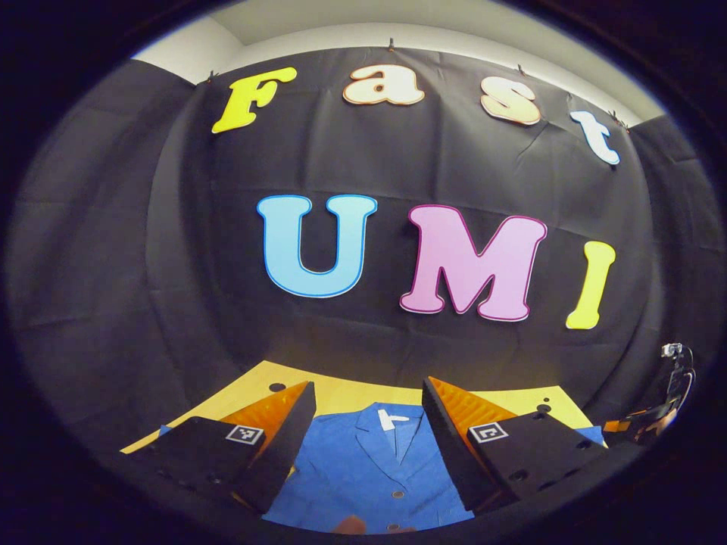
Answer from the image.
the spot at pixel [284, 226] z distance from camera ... 0.61 meters
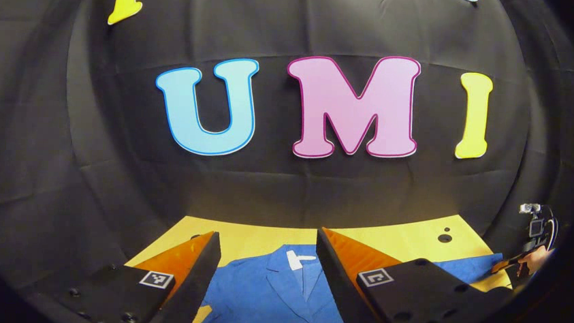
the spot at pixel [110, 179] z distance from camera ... 0.66 meters
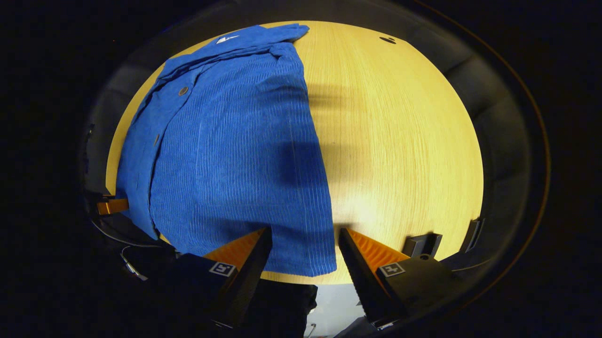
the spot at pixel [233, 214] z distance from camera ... 0.14 meters
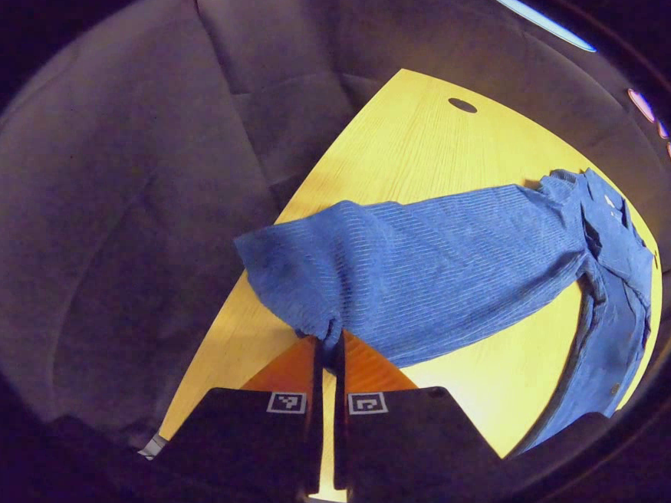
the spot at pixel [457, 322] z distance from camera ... 0.17 meters
